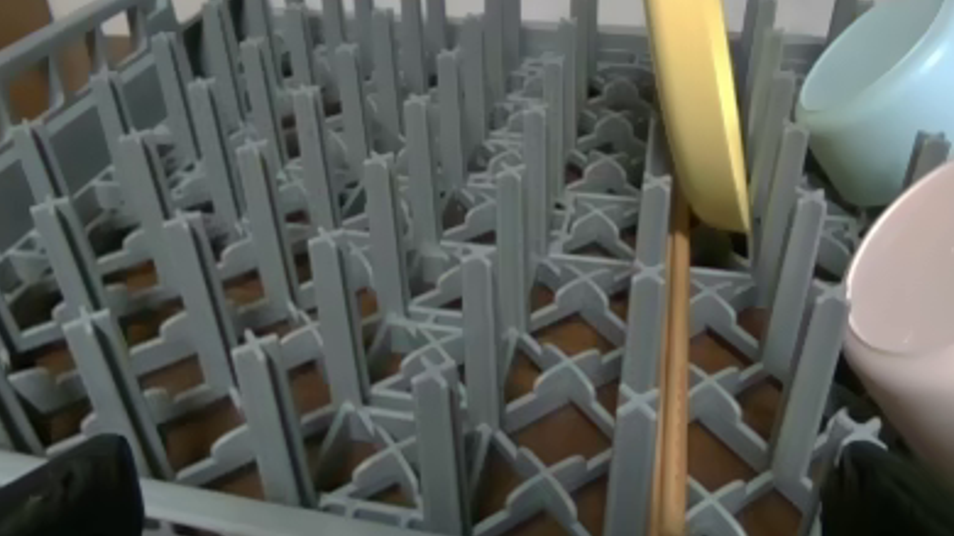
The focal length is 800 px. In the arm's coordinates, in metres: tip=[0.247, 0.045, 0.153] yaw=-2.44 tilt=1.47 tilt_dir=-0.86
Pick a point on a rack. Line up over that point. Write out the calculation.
Rack: pixel (184, 248)
Spot straight below the gripper: below the image
Offset right in the image ≈ -0.106 m
Offset up in the image ≈ 0.161 m
Image right, in the arm's axes = (cos(yaw), sin(yaw)) = (cos(-2.44), sin(-2.44)) = (-0.764, -0.645)
Image up, in the arm's axes = (-sin(yaw), cos(yaw)) = (0.645, -0.764)
Move = offset right · image right + offset up · image up = -0.106 · (-0.764, -0.645) + 0.161 · (0.645, -0.764) = (0.185, -0.055) m
New position = tip + move = (0.247, 0.045) + (0.185, -0.055) = (0.432, -0.010) m
Length of the move = √(0.185² + (-0.055)²) = 0.193 m
Lined up before moving (within 0.02 m)? 0.193 ≥ 0.02, so no
